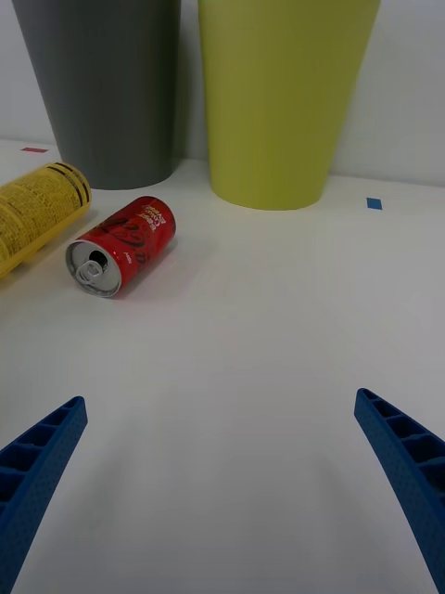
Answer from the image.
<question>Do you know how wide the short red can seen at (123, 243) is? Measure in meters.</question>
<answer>approximately 0.052 m</answer>
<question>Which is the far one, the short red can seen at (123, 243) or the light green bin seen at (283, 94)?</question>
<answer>the light green bin</answer>
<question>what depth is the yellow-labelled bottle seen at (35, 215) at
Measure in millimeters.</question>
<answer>approximately 326 mm</answer>
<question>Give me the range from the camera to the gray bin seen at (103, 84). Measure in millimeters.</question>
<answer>approximately 407 mm</answer>
